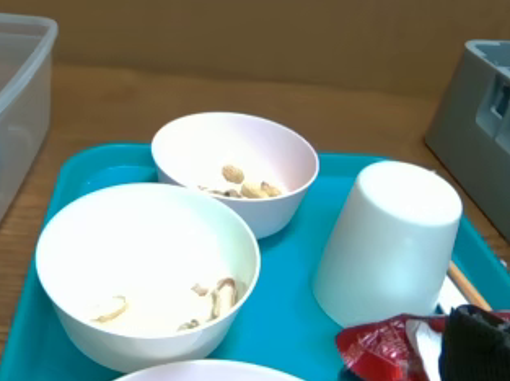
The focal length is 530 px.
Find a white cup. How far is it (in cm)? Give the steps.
Position in the image: (391, 241)
Endpoints: (333, 231), (444, 268)
Apparent size = sqrt((444 - 333)^2 + (268 - 231)^2) = 117 px
True size: about 6.1 cm
Depth = focal length * true size / apparent size = 530 * 6.1 / 117 = 27.6 cm
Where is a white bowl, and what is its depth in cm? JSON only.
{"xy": [142, 233], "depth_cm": 32.6}
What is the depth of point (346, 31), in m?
0.592
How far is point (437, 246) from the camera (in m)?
0.279
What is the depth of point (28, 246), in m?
0.351
